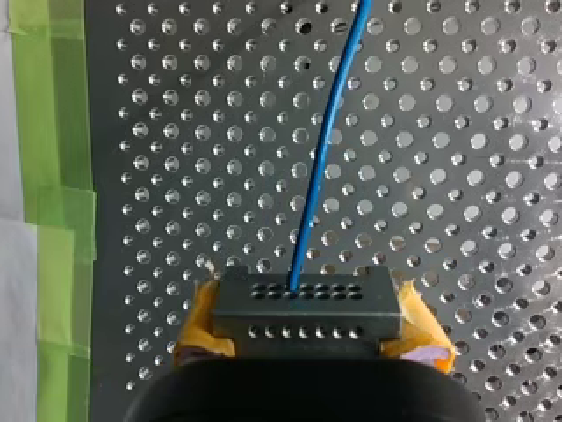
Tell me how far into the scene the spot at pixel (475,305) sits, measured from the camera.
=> approximately 0.303 metres
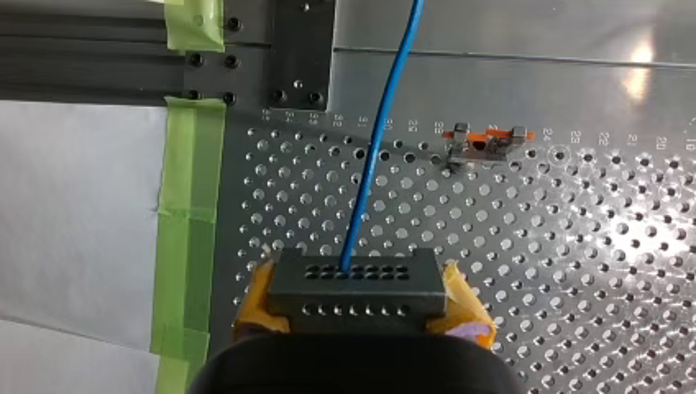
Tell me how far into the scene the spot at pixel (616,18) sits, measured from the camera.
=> approximately 0.363 metres
